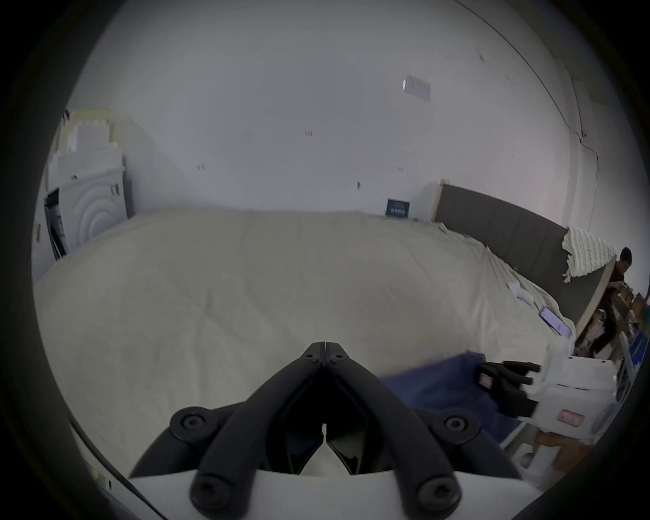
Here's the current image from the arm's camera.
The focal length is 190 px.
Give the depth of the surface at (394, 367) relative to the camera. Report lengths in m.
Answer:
The depth is 0.257 m.
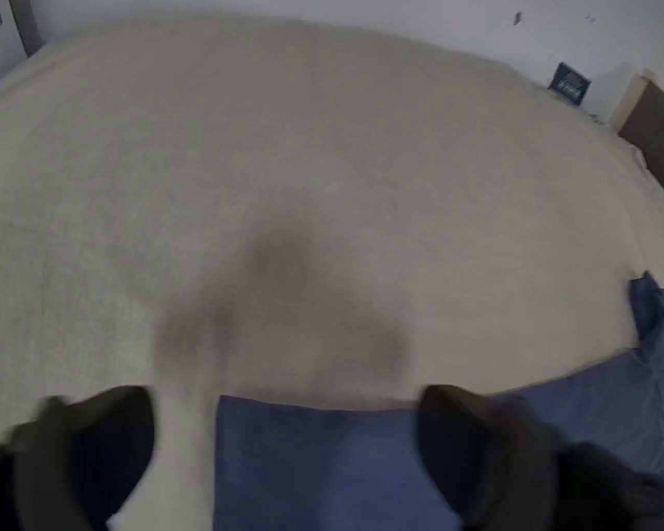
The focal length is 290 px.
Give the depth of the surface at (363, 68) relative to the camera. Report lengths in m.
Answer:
The depth is 0.382 m.
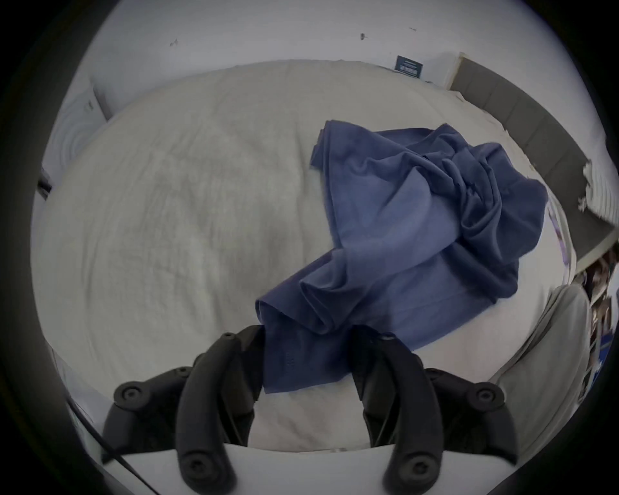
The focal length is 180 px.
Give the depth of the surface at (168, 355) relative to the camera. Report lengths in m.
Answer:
The depth is 0.093 m.
